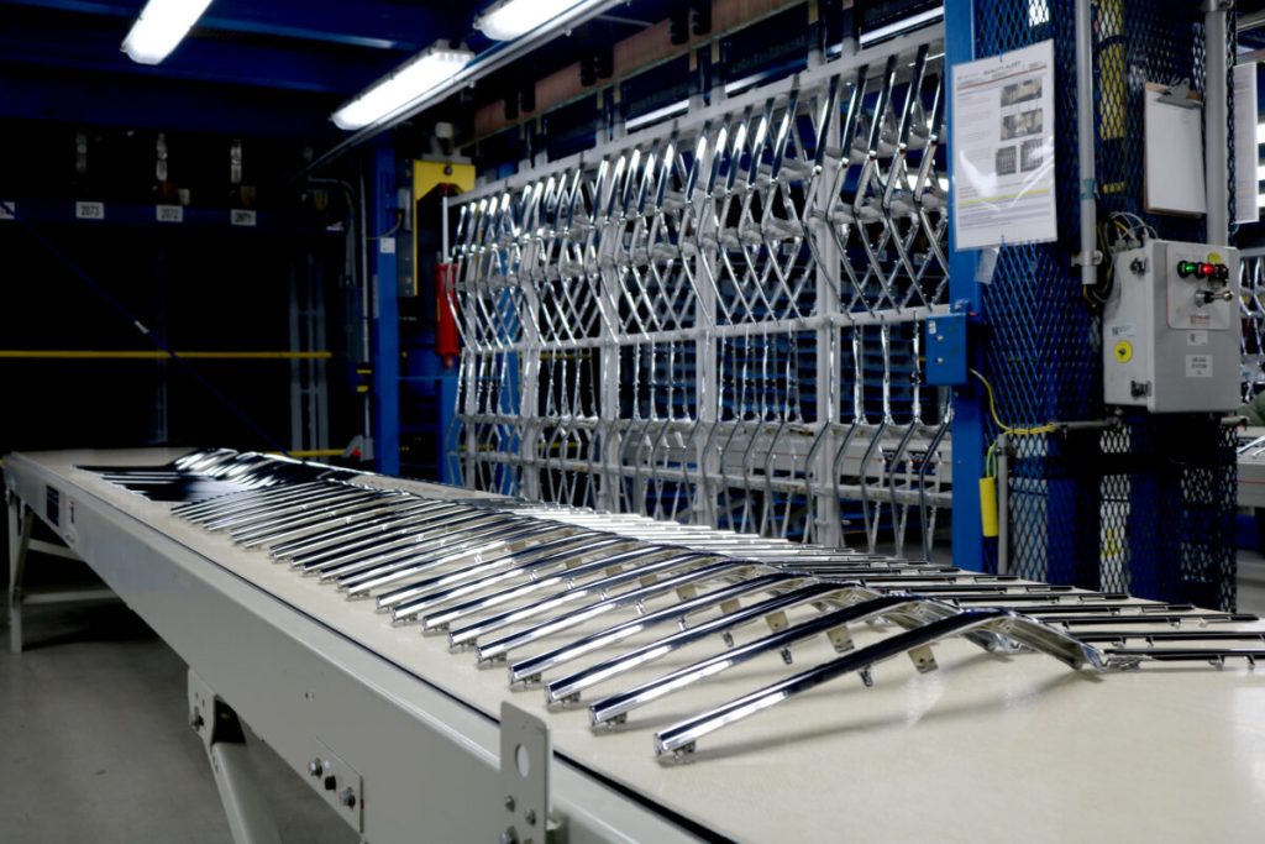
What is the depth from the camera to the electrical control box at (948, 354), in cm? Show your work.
Edges: (947, 313), (947, 386)
Actual size parallel to the image plane: about 20.8 cm
Size in pixels = 386 - 313 = 73 px
Focal length: about 1110 px
Depth = focal length * actual size / size in pixels = 1110 * 20.8 / 73 = 316.3 cm
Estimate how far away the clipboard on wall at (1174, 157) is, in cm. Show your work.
Edges: (1170, 86), (1175, 215)
Actual size parallel to the image plane: about 36.1 cm
Size in pixels = sqrt((1175 - 1170)^2 + (215 - 86)^2) = 129 px
Depth = focal length * actual size / size in pixels = 1110 * 36.1 / 129 = 310.6 cm
